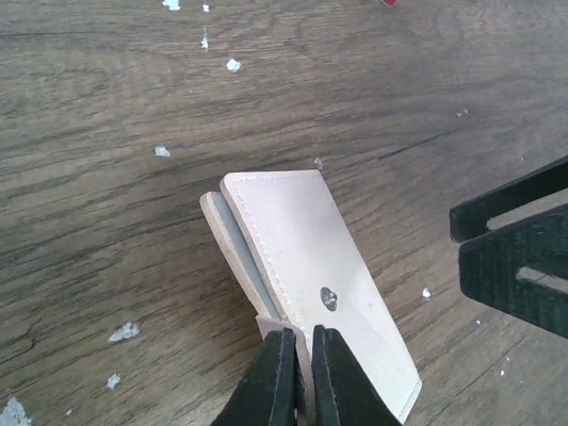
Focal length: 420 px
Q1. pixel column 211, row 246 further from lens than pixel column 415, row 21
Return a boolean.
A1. False

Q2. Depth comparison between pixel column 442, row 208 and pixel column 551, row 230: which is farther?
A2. Pixel column 442, row 208

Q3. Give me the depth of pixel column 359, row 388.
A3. About 6.5 centimetres

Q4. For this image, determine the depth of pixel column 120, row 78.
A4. About 18.6 centimetres

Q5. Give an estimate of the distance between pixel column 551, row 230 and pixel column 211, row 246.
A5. About 12.3 centimetres

